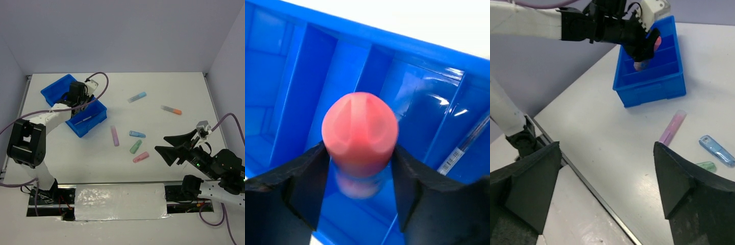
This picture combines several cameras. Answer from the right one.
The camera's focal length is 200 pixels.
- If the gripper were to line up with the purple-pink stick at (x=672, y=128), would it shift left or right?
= right
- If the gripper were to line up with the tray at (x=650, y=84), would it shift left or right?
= right
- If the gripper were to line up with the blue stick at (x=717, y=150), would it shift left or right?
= right
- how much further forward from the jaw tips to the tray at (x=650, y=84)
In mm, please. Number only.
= 345
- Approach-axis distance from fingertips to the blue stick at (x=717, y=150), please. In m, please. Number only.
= 0.140
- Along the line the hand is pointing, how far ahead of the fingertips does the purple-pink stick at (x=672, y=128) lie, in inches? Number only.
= 8.9
